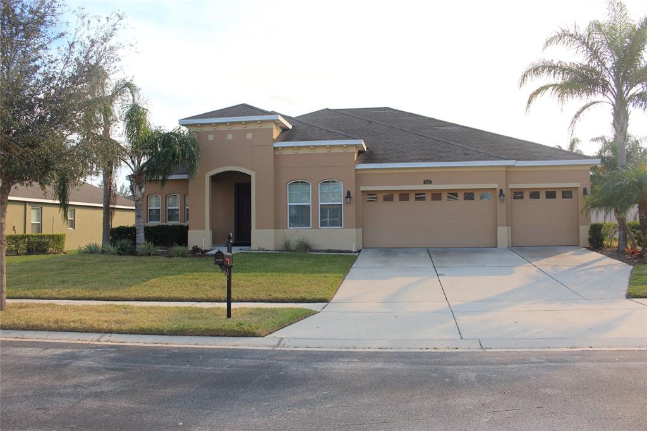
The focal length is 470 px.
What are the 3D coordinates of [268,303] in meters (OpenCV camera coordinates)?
(-1.24, 1.96, 10.58)

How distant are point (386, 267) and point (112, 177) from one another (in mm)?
10577

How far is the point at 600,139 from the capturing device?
3012cm

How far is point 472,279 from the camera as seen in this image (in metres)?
12.8

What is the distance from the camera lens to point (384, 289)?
11930 millimetres

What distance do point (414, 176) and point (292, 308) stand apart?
10.3m

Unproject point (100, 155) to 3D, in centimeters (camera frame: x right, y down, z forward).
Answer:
(-472, -128, 999)

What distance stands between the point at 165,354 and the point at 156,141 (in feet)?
40.1

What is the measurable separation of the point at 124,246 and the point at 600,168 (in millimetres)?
23175

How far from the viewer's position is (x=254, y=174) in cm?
1823

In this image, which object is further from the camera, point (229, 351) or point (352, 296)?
point (352, 296)

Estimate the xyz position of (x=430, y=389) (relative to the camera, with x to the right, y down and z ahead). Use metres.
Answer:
(1.21, 1.97, 5.34)

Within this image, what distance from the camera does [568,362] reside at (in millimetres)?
6316

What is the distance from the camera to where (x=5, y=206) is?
383 inches

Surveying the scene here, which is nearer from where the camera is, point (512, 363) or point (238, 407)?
point (238, 407)

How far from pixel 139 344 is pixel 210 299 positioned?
3.25 meters

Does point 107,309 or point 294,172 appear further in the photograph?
point 294,172

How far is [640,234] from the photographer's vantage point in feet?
57.5

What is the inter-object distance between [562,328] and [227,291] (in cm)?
587

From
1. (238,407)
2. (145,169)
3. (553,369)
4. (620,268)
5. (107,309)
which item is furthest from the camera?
(145,169)

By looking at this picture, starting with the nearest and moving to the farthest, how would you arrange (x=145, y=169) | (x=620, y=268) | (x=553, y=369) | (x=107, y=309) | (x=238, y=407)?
1. (x=238, y=407)
2. (x=553, y=369)
3. (x=107, y=309)
4. (x=620, y=268)
5. (x=145, y=169)

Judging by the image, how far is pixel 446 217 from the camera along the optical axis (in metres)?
18.5

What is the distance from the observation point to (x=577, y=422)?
174 inches
